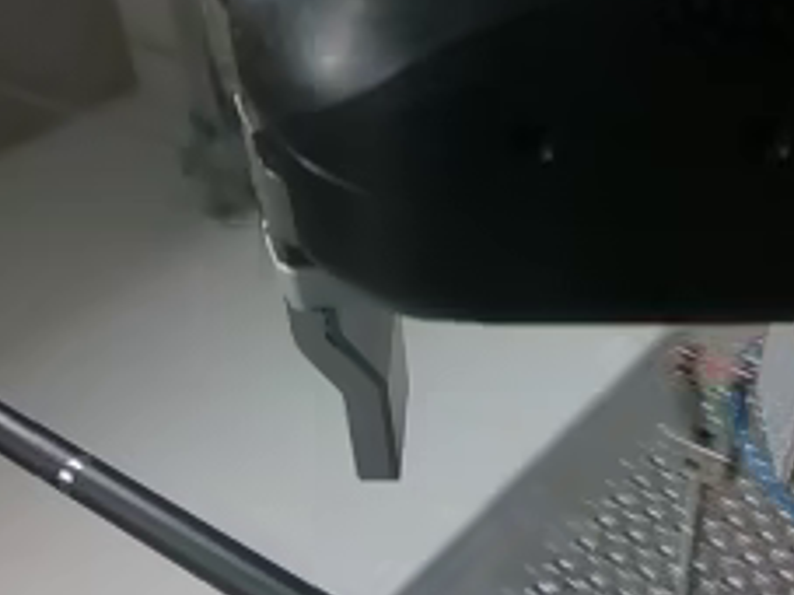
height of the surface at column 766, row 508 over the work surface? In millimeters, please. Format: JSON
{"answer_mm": 0}
